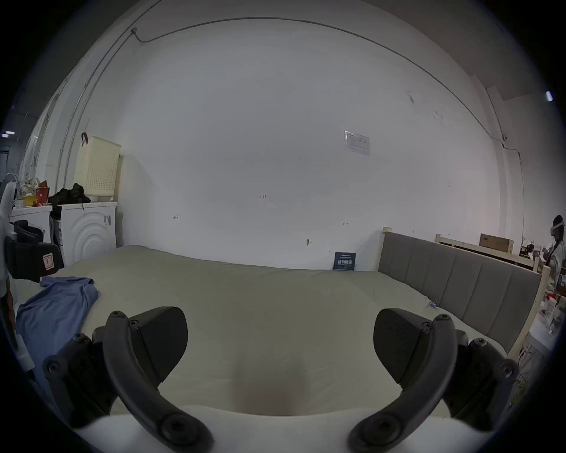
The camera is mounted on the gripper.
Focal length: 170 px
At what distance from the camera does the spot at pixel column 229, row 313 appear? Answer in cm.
52.2

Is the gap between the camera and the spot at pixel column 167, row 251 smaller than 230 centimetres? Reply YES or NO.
YES

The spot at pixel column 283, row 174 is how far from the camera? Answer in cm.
110.6

